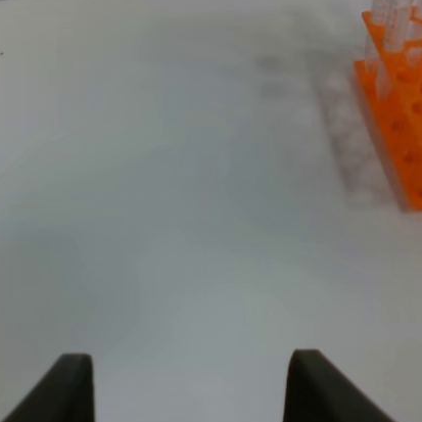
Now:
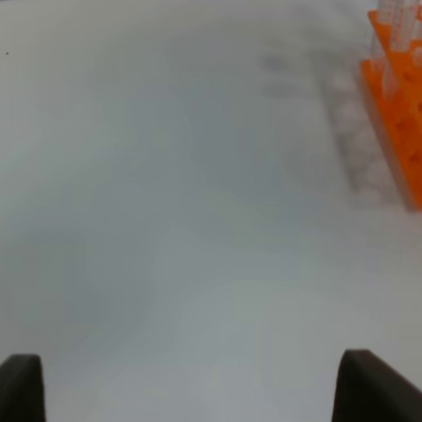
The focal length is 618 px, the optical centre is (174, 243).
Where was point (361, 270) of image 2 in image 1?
[355, 270]
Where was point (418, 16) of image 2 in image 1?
[412, 17]
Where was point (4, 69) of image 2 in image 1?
out of view
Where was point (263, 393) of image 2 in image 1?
[256, 394]
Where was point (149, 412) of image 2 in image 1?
[143, 413]
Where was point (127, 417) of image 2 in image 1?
[120, 418]
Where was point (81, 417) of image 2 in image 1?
hidden
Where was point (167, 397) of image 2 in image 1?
[160, 399]
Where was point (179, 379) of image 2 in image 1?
[172, 380]
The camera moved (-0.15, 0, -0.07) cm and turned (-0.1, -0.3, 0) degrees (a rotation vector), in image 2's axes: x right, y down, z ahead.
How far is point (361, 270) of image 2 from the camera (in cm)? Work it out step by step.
In image 1: (355, 270)
Lens distortion: small
Corrected for the turn = (355, 270) rotated by (0.1, 0.3, 0) degrees = (359, 269)
Shift in x = 359 - 361 = -2 px, too small to triangulate
Depth ≈ 34.9 cm
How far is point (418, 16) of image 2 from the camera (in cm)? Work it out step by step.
In image 1: (412, 17)
Lens distortion: small
Corrected for the turn = (412, 17) rotated by (0.1, 0.3, 0) degrees = (416, 15)
Shift in x = 416 - 418 = -2 px, too small to triangulate
Depth ≈ 35.9 cm
